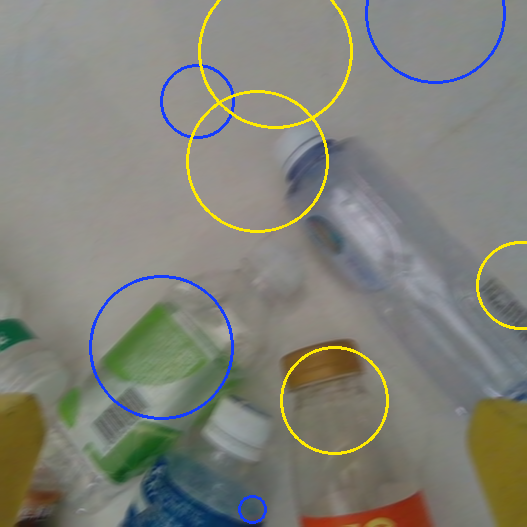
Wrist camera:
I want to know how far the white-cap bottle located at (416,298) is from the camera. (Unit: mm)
Roughly 202 mm from the viewpoint.
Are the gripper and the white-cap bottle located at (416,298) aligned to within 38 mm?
No.
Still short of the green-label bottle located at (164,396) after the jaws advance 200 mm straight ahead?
No.
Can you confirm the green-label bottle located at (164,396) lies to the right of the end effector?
No.
